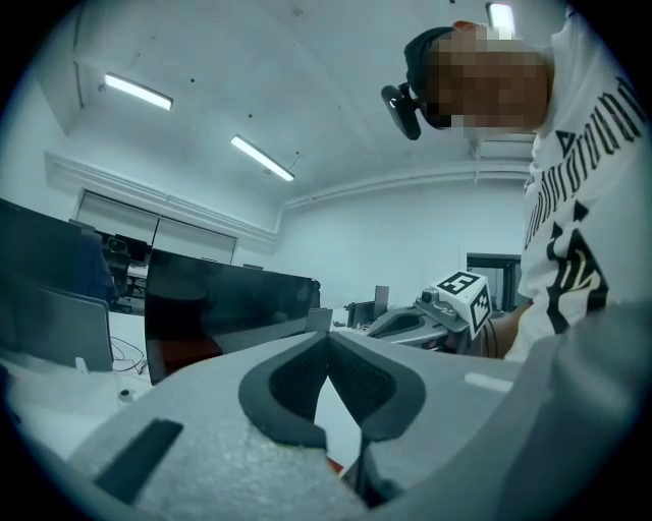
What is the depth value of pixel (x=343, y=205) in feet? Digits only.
10.4
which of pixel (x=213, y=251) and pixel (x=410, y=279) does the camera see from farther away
pixel (x=213, y=251)
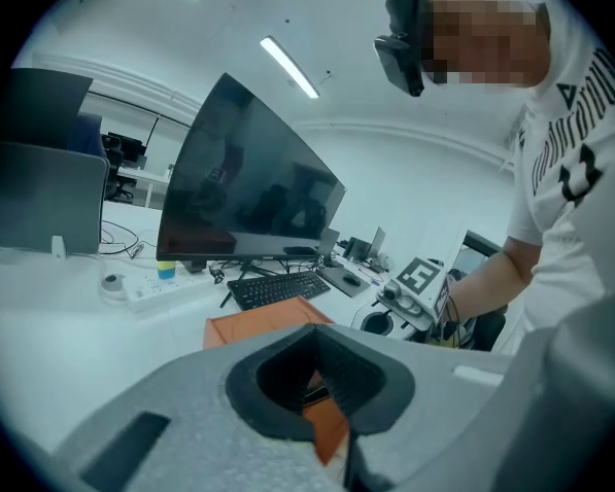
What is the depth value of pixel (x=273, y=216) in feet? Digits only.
1.5
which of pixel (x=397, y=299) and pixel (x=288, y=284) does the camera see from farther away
pixel (x=288, y=284)
